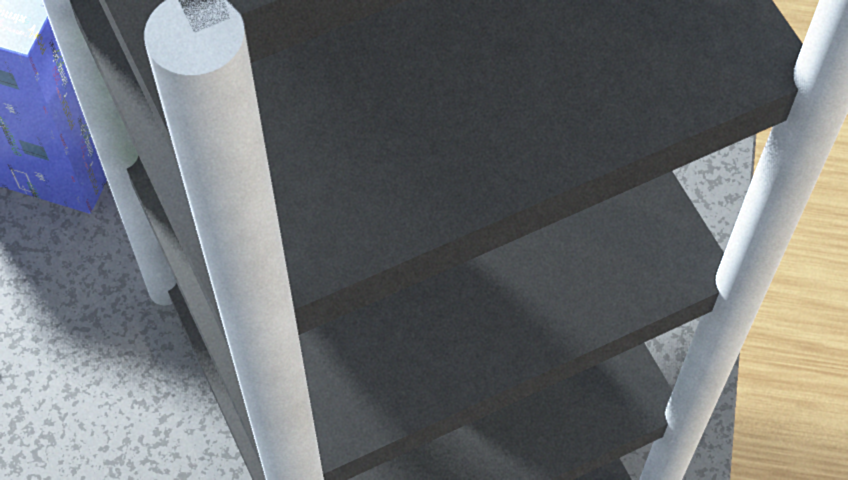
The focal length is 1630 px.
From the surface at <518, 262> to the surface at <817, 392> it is 1102 millimeters.
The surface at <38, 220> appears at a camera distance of 969 millimeters.
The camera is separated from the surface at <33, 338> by 935 millimeters.
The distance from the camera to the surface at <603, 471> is 881 millimeters.
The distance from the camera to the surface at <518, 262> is 617 millimeters.
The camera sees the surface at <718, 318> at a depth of 627 millimeters.
